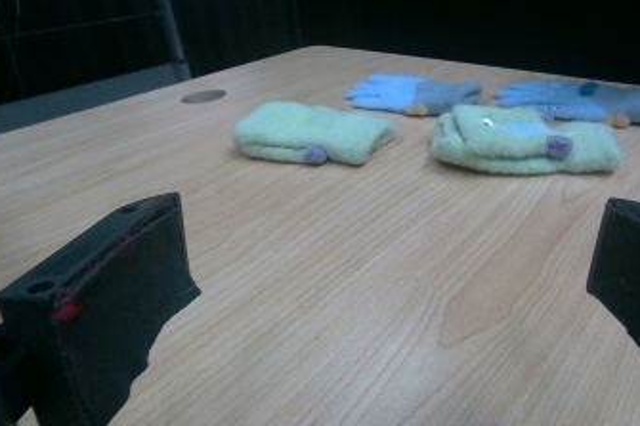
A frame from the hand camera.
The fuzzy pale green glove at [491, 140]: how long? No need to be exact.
It measures roughly 115 mm.
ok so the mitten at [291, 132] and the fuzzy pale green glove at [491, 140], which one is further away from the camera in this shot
The mitten is the farther one.
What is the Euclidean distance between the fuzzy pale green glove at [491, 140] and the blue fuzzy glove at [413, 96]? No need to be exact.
It comes to 143 mm.
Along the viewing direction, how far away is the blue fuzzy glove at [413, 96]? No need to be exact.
Roughly 383 mm.
